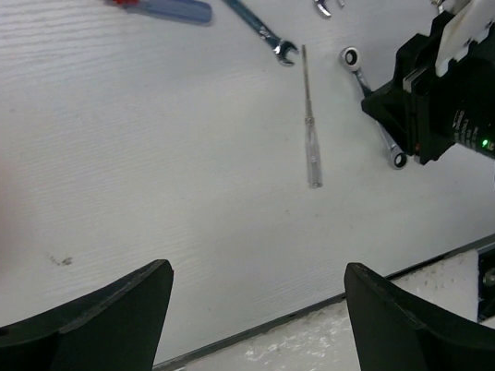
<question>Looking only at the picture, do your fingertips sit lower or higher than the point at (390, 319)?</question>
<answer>higher</answer>
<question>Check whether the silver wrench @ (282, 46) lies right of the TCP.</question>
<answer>yes</answer>
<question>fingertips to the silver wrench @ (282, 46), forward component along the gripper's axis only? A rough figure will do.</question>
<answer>25 cm</answer>
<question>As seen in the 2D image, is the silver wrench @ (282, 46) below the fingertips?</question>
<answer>no</answer>
